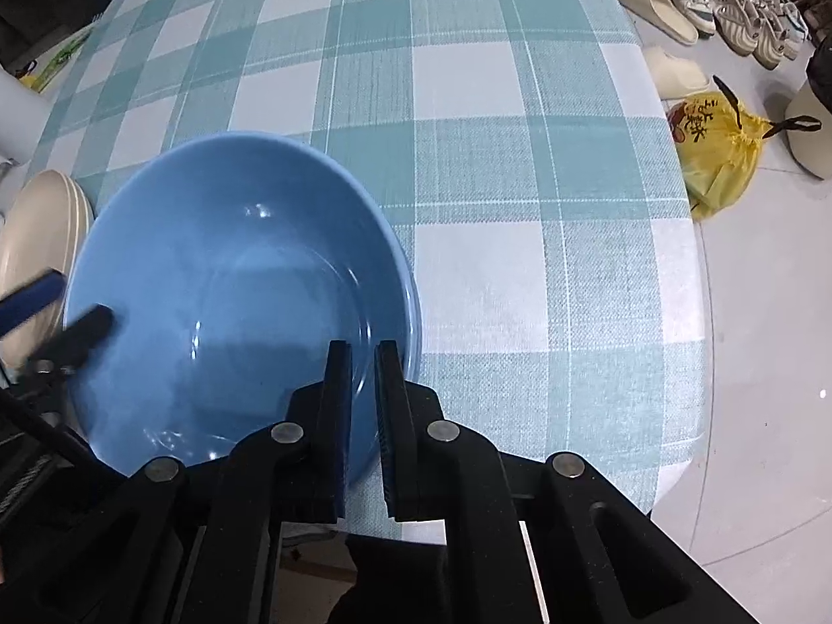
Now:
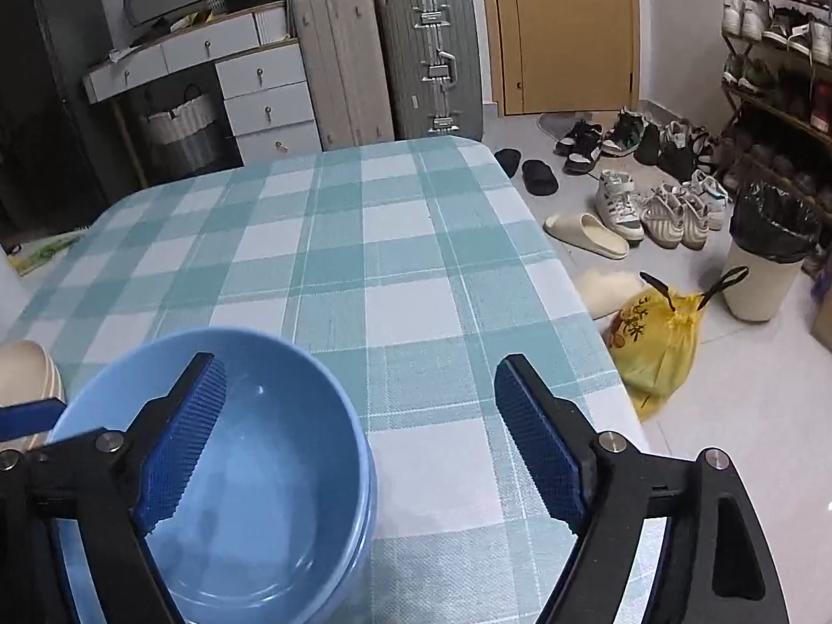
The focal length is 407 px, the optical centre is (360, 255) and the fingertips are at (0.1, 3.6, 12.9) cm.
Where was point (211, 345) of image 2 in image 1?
[226, 155]
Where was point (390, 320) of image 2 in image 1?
[441, 89]
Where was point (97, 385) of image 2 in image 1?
[116, 206]
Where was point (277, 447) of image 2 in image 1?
[311, 254]
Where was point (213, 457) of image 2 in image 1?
[245, 266]
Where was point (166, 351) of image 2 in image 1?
[176, 164]
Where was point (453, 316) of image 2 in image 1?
[515, 91]
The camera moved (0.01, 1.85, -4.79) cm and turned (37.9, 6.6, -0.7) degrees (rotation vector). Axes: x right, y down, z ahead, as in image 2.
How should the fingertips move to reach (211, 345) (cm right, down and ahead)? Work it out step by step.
Match in image 1: (226, 155)
Lens distortion: too large to triangulate
Depth by eye ≈ 20.5 cm
Right of the camera ≈ -8.1 cm
Down from the camera ≈ 4.9 cm
Offset = (right, down, depth) - fingertips = (-8.1, 4.9, 20.5) - (0.1, 3.6, 12.9) = (-8.2, 1.3, 7.6) cm
Between the fingers? no
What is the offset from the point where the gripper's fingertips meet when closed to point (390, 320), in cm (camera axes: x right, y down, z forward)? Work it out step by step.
Match in image 1: (441, 89)
Lens distortion: too large to triangulate
Depth by eye ≈ 33.9 cm
Right of the camera = (x - centre x) × depth / focal length = (390 - 360) × 33.9 / 407 = 2.5 cm
Down from the camera = (y - centre y) × depth / focal length = (320 - 255) × 33.9 / 407 = 5.4 cm
Offset = (right, down, depth) - fingertips = (2.5, 5.4, 33.9) - (0.1, 3.6, 12.9) = (2.4, 1.8, 21.0) cm
Between the fingers? no
